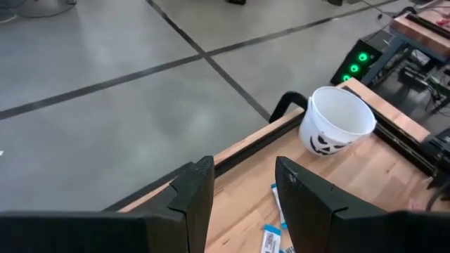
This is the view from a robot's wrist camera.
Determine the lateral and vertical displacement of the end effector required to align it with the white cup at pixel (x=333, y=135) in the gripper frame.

right 8.6 in, down 5.0 in

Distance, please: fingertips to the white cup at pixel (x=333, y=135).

around 17.2 in

